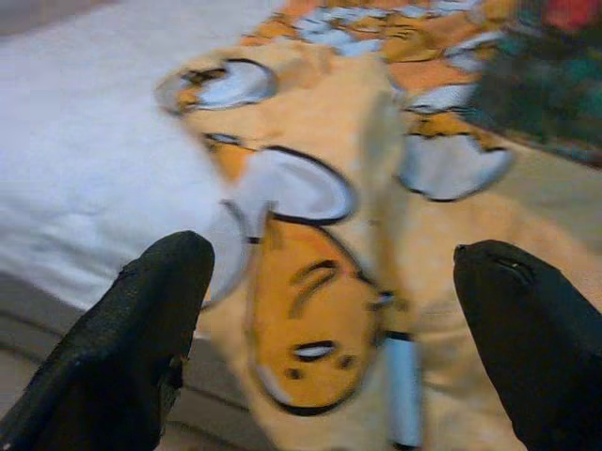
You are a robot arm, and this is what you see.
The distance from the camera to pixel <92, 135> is 59 cm.
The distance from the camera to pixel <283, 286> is 29 cm.
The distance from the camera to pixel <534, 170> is 39 cm.
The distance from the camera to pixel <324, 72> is 51 cm.
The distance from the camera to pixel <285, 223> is 32 cm.
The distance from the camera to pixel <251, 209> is 35 cm.
